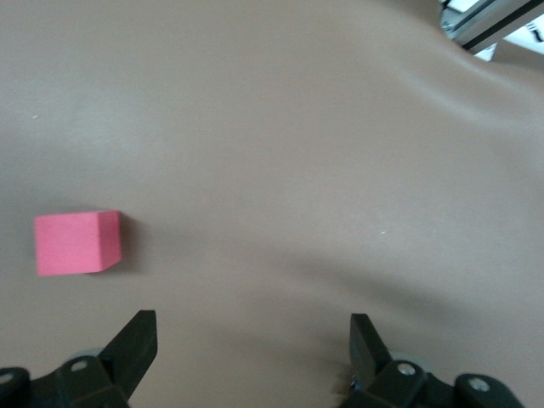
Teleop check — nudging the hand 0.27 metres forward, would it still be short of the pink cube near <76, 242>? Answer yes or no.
no
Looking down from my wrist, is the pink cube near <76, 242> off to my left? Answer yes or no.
yes
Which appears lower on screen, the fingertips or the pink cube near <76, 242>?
the fingertips
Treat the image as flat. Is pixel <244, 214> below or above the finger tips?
above
